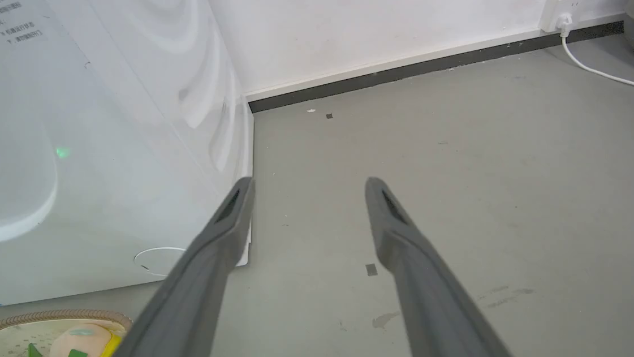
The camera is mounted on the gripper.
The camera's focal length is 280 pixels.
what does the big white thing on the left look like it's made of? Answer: it looks like smooth, glossy plastic.
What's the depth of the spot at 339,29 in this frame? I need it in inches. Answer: About 28 in.
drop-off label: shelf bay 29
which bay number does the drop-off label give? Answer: bay 29
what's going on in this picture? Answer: two dark gripper fingers reach over a plain grey surface, with a shiny white object on the left, a round item with colourful bits in the bottom left corner, and a white plug and cord by the wall at the top right.
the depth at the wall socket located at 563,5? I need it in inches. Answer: Around 28 in.
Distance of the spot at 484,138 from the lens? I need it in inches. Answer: Looks like 25 in.
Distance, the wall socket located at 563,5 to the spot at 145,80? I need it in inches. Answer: About 39 in apart.
